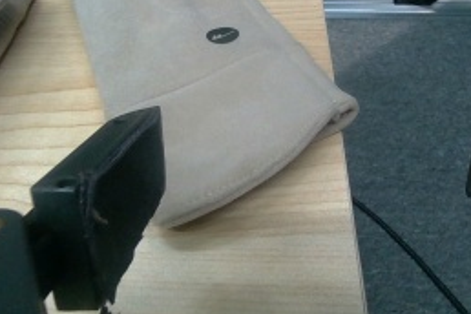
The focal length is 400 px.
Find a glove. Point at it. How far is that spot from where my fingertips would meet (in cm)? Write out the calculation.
Where the fingertips would meet: at (308, 136), depth ~ 11.2 cm
Glove: at (192, 53), depth ~ 17.2 cm
Forward = object depth - fingertip depth = 17.2 - 11.2 = 6.0 cm
Right of the fingertips ~ -4.5 cm
Down from the fingertips ~ -3.2 cm
Total distance = sqrt(forward**2 + right**2 + down**2) = sqrt(6.0**2 + (-4.5)**2 + (-3.2)**2) = 8.2 cm
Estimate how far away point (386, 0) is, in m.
1.305
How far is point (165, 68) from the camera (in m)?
0.167
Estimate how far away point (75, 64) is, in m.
0.189
